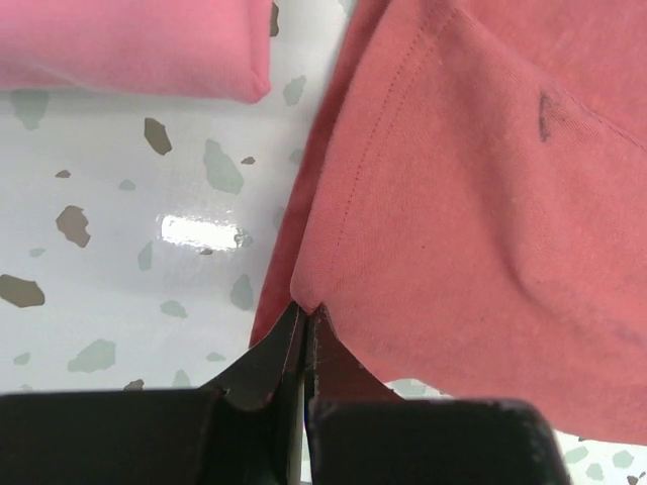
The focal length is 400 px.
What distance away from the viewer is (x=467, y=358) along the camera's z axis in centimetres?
18.8

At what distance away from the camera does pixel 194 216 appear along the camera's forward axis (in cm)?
15.9

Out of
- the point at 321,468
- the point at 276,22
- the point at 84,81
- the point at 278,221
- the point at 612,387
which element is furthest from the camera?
the point at 612,387

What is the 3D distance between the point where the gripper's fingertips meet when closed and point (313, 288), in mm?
15

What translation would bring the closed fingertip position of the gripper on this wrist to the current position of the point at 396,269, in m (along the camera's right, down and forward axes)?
(0.037, -0.014, 0.022)

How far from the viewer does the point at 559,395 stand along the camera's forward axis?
0.661 feet

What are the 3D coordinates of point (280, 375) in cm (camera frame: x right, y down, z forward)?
(-1.0, 2.7, 8.1)

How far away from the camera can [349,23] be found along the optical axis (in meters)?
0.141

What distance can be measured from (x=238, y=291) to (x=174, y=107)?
7.8cm

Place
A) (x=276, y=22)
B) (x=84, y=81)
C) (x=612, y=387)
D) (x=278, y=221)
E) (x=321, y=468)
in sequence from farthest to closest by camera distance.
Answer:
(x=612, y=387) → (x=278, y=221) → (x=276, y=22) → (x=84, y=81) → (x=321, y=468)

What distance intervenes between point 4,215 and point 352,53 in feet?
0.484

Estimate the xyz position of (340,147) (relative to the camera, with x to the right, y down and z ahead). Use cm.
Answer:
(0.4, -3.8, 15.2)

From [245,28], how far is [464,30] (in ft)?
0.324

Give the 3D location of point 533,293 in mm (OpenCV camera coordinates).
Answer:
(92, 22, 177)

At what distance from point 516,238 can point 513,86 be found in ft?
0.201

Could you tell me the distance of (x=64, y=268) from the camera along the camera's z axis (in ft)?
0.528

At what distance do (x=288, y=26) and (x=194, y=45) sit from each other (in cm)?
7.6

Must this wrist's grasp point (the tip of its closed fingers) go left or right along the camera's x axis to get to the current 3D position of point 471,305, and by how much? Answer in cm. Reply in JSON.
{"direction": "right", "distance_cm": 7.3}

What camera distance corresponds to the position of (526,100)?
149mm

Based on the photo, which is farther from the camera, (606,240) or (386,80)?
(606,240)

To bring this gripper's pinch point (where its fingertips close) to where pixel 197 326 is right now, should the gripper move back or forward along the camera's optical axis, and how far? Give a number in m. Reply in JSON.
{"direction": "forward", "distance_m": 0.028}

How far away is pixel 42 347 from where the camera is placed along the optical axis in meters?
0.172

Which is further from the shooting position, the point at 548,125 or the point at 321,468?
the point at 548,125

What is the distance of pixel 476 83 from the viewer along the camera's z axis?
14.8 centimetres

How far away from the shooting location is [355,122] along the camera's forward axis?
0.493 ft

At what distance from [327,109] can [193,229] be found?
7.2 cm
